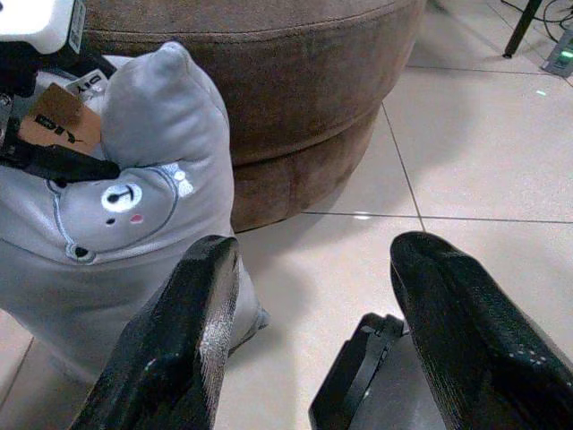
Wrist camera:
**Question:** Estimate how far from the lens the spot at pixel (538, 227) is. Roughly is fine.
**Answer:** 662 millimetres

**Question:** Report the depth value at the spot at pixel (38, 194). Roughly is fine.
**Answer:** 223 millimetres

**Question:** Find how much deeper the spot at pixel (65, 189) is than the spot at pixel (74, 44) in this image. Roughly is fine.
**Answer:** 56 millimetres

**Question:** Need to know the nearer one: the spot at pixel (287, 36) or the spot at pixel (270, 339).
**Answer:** the spot at pixel (287, 36)

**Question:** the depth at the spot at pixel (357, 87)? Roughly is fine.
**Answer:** 429 millimetres

